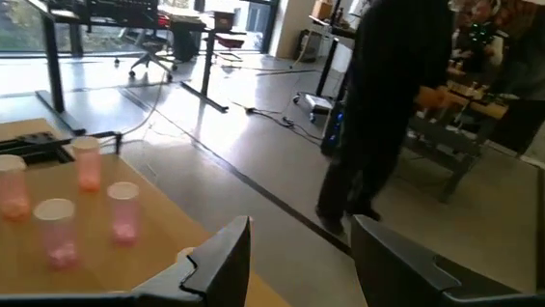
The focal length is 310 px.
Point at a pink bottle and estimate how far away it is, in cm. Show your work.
Location: (5, 165)
Endpoints: (0, 155), (25, 218)
Size in pixels = sqrt((25 - 0)^2 + (218 - 155)^2) = 68 px
Real size: about 6.7 cm
Depth = focal length * real size / size in pixels = 310 * 6.7 / 68 = 30.5 cm
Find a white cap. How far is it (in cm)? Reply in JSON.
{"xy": [54, 209], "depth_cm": 25.3}
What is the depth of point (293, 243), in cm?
182.5
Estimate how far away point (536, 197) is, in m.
3.28
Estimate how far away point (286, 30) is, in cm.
524.0
